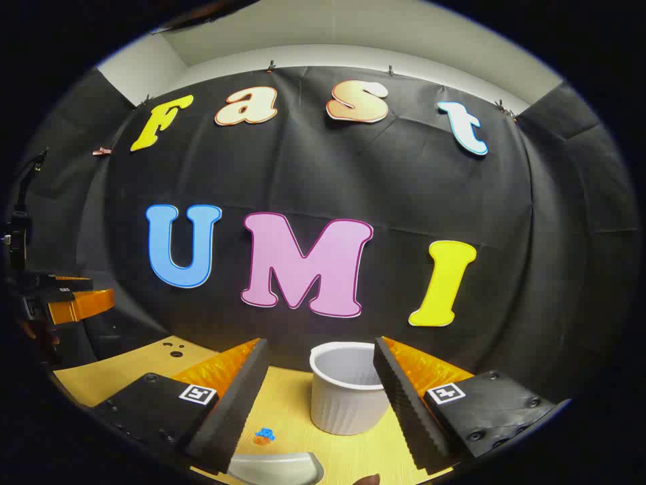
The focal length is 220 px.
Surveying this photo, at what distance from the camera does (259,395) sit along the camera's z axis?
0.467m

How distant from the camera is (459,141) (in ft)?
1.706

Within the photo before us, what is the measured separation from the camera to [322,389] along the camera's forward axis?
1.065 feet

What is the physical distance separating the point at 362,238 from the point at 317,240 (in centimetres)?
11.8

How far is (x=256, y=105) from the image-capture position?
55.7cm

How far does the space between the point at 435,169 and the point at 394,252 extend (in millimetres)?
304

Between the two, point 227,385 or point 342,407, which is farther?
point 342,407

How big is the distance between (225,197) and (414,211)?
54.5 centimetres

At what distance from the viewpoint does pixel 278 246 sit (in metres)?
0.584

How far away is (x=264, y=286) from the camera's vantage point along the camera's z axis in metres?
0.602

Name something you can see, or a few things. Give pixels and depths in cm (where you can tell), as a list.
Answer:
- white ribbed bin [345,396]: 29.0 cm
- pale dustpan [280,467]

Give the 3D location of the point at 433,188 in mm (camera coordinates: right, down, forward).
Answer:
(312, -176, 539)

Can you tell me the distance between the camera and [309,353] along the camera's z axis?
0.629 meters

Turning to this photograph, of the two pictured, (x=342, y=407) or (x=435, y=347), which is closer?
(x=342, y=407)

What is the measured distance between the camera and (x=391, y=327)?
588 millimetres

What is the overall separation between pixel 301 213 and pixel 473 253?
1.731ft

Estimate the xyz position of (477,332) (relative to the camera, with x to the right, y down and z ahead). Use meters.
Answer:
(0.547, 0.354, 0.553)
